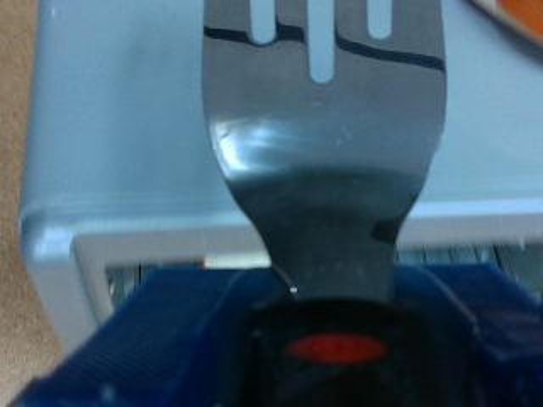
Give me the range from the camera to pixel (498, 178). (Unit: centimetres) Answer: 22.7
For my depth test, please say which of pixel (172, 133) and pixel (12, 112) is the farther object. Answer: pixel (12, 112)
So how far is pixel (60, 68) from pixel (63, 26)? (Unit: centimetres) Answer: 2.2
Looking at this photo, what's the depth of pixel (63, 26)? (Unit: centimetres) Answer: 22.3
How much is the distance from pixel (87, 78) to pixel (172, 133)? (Unit: centimetres) Answer: 4.2
Can you measure pixel (12, 112) to pixel (526, 121)? (Unit: centimetres) Answer: 42.7
What depth would a depth sensor at the camera report for pixel (526, 121)? (Unit: centimetres) Answer: 23.9
Estimate depth: pixel (87, 78). (Unit: centimetres) Answer: 21.5
